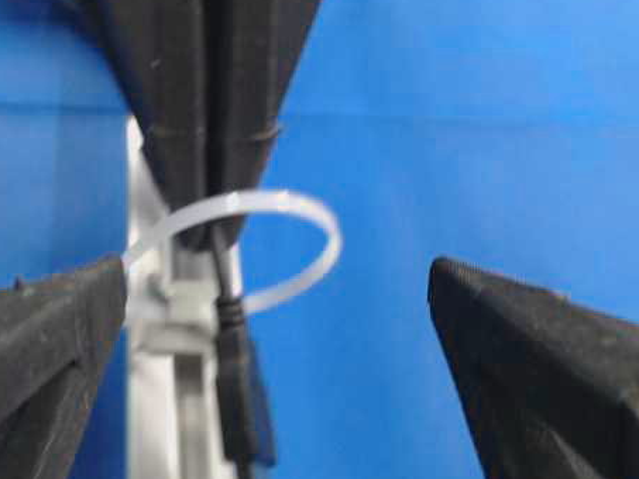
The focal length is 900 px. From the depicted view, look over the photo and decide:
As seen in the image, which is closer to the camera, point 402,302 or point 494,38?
point 402,302

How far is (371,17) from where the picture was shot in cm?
35.5

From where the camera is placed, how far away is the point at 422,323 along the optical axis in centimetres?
27.1

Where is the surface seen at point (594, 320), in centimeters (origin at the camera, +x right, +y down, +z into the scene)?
(3.3, 1.0, 10.9)

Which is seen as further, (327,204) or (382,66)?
(382,66)

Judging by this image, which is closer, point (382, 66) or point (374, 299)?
point (374, 299)

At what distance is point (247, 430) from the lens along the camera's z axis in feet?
0.579

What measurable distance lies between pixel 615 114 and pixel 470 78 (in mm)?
56

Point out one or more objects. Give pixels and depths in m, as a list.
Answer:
- plug (243, 406): 0.178 m

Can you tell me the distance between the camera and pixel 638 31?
14.97 inches

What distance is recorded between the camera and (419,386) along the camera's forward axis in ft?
0.845

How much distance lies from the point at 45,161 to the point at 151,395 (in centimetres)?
10.4

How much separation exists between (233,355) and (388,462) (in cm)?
7.6

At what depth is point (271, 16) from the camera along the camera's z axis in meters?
0.192

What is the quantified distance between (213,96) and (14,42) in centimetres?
14.0

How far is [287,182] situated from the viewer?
0.971ft

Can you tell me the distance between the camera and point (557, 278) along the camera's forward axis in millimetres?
292

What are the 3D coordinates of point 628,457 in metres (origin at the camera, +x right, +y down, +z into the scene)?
(0.028, 0.020, 0.083)
